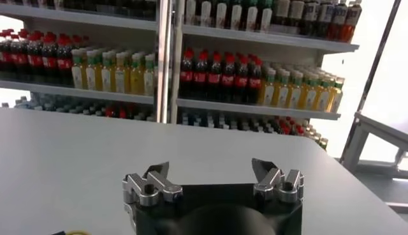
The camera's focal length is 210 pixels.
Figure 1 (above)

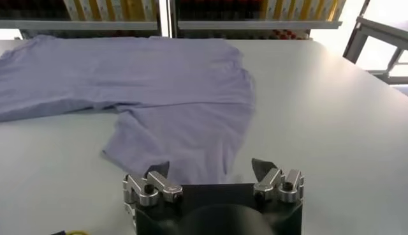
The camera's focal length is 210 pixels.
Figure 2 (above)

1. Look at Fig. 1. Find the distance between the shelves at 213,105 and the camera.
1077 millimetres
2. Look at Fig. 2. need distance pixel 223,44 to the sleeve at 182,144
394 millimetres
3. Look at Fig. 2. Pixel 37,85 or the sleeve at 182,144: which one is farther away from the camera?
pixel 37,85
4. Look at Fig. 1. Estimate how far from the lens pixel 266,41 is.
1015 millimetres
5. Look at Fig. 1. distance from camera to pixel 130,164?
374 millimetres
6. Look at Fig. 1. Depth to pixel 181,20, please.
980 millimetres
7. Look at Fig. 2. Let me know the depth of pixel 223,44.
577 millimetres
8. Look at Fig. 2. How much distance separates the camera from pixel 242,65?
478 millimetres
